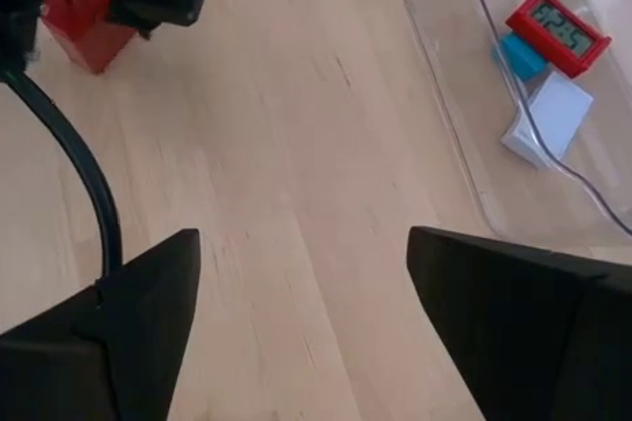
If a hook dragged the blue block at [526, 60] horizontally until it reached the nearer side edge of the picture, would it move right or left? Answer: right
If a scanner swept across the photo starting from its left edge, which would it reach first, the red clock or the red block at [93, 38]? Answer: the red block
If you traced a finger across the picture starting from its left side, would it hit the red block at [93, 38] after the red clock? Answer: no
